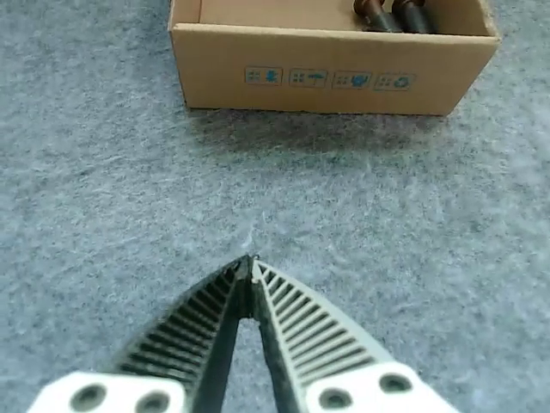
Looking through the camera, the spot at (89, 54) is about 23cm away.
The estimated distance from the spot at (157, 378) to the spot at (113, 184) is 13cm.
The nearer to the camera, of the spot at (157, 378) and the spot at (344, 77), is the spot at (157, 378).
From the viewpoint of this photo, the spot at (539, 15) is 26cm away.
The camera is separated from the spot at (113, 184) by 19cm.
The spot at (510, 151) sits 21cm from the camera.
As far as I can tell, the spot at (107, 54) is 23cm from the camera.
